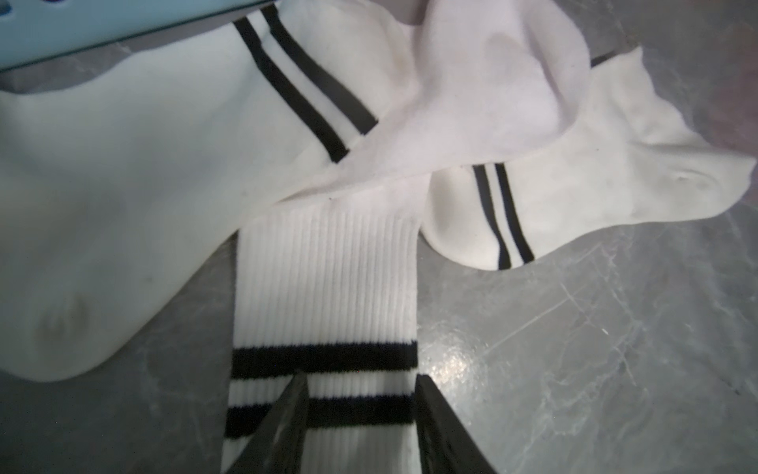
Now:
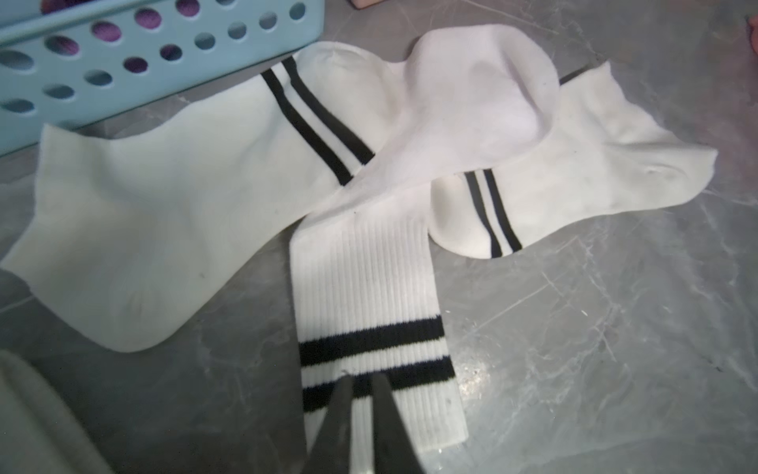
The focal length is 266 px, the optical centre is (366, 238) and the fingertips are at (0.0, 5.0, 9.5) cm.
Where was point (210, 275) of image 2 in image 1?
[158, 278]
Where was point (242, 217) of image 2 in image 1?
[201, 200]
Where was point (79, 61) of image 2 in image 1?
out of view
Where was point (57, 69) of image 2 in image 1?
out of view
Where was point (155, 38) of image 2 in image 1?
out of view
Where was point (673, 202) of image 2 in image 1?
[703, 215]
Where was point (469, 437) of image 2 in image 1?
out of view
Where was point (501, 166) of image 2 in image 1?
[515, 161]
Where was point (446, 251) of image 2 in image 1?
[448, 260]
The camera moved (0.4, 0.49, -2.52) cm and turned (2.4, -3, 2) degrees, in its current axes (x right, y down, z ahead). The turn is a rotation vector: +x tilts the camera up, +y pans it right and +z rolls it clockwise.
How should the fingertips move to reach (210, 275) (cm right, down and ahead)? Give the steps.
Match in image 1: (158, 278)
Lens distortion: small
Without the rotation = (158, 278) rotated by (-2.4, 3, -2) degrees = (180, 295)
Parallax in x = 180 - 210 = -30 px
Pixels from centre = 180 - 366 = -186 px
Depth = (focal length × move right - pixels from centre × move ahead) / parallax = (266 × 0.4 - (-186) × (-2.52)) / (-30) = (106.4 - 468.72) / (-30) = -362.32 / (-30) = 12.1 cm
Right of the camera = (x - centre x) × depth / focal length = (210 - 366) × 12.1 / 266 = -7.1 cm
Down from the camera = (y - centre y) × depth / focal length = (275 - 238) × 12.1 / 266 = 1.7 cm
Offset = (right, down, depth) - fingertips = (-7.1, 1.7, 12.1) - (0.0, 5.0, 9.5) = (-7.1, -3.3, 2.6) cm
Would the fingertips close on that exact spot? no
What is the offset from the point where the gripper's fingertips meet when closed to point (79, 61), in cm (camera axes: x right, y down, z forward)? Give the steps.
Match in image 1: out of view, so can't triangulate
Depth ≈ 11.0 cm
Right of the camera ≈ -11.9 cm
Down from the camera ≈ -6.9 cm
Offset = (right, down, depth) - fingertips = (-11.9, -6.9, 11.0) - (0.0, 5.0, 9.5) = (-11.9, -11.9, 1.5) cm
Would the fingertips close on that exact spot? no
